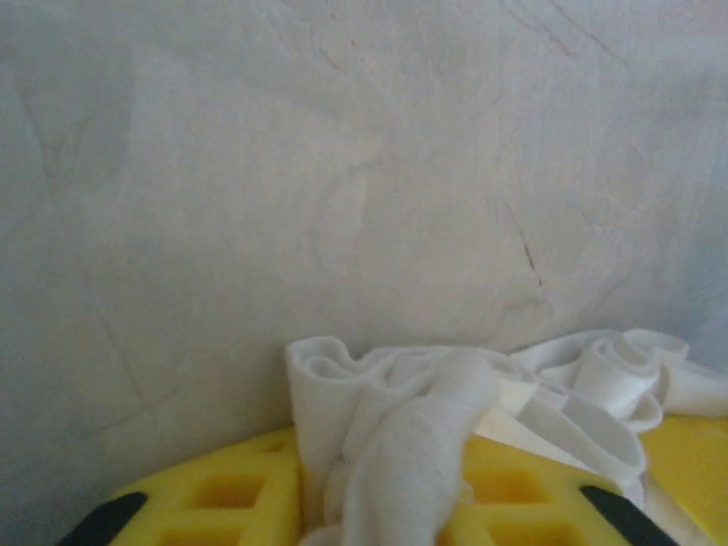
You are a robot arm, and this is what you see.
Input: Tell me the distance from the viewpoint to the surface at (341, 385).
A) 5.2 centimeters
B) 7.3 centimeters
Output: B
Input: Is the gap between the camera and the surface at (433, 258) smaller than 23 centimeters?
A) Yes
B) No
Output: A
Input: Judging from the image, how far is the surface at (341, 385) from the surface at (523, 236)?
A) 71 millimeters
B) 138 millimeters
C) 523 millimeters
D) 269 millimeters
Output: A
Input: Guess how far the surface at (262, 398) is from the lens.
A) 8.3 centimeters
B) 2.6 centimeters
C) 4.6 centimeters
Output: A
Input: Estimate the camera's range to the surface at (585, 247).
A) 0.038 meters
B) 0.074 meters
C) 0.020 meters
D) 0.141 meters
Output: D
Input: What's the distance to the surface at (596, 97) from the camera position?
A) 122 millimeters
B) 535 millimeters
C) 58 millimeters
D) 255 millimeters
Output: A
